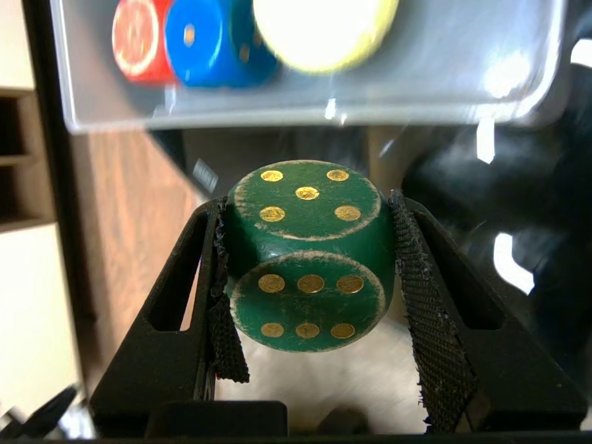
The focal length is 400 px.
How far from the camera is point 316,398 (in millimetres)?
782

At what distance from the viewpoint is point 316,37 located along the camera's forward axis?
0.166 meters

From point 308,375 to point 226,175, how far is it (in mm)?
615

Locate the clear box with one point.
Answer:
[429, 79]

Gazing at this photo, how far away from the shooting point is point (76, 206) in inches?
47.00

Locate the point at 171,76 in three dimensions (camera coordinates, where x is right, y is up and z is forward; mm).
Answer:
(-77, 89, 239)

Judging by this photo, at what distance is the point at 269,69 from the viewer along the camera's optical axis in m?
0.221

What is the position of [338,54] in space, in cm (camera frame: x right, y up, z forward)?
(1.8, 7.0, 16.8)

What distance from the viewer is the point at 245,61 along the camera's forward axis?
0.204 meters

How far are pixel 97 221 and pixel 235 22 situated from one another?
1107 millimetres

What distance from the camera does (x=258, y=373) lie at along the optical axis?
2.842 feet

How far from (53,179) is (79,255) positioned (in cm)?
26.5

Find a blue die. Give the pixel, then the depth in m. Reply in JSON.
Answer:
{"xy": [211, 40], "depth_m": 0.196}

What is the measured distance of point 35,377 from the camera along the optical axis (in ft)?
3.443

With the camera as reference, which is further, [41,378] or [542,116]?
[41,378]

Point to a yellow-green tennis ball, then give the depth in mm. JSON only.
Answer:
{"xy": [325, 31], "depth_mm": 164}

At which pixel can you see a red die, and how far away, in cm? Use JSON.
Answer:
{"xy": [137, 40], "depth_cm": 22.6}

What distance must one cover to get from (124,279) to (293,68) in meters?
1.048

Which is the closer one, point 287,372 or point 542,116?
point 542,116

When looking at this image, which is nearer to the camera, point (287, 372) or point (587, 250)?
point (587, 250)

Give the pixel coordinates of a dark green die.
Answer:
[310, 259]

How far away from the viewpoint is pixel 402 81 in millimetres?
197
